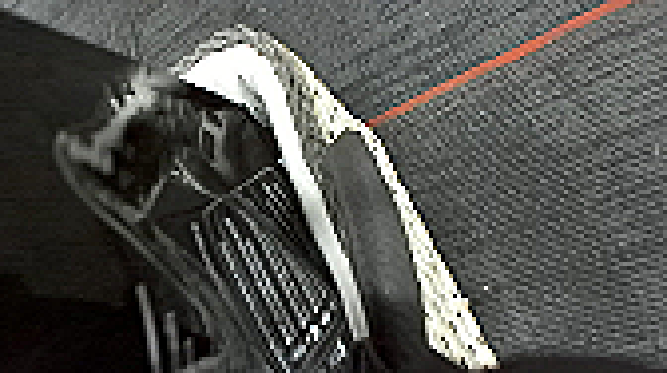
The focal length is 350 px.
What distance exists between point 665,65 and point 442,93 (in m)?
0.146

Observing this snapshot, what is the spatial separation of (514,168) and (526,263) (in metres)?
0.072

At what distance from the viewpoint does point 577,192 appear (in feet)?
0.811

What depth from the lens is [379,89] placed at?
0.321m

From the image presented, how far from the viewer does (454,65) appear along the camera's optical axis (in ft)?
0.970

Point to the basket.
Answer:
(418,259)

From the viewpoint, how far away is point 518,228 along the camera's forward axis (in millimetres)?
259

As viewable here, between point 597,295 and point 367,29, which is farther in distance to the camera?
point 367,29

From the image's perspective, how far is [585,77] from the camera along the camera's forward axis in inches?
10.02

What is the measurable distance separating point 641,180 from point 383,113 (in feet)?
0.630

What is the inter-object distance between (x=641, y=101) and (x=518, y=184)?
9.5 centimetres

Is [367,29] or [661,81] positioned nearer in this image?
[661,81]

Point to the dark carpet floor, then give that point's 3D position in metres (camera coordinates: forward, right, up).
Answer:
(557, 200), at (0.252, 0.170, -0.008)

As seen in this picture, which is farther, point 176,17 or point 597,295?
point 176,17

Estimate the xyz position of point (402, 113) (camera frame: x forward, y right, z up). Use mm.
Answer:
(309, 70, 68)

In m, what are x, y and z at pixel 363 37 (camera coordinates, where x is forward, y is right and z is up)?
(0.334, 0.038, 0.147)

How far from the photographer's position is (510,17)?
0.282 metres

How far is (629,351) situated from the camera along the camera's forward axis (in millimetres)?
222

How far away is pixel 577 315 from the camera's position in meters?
0.237
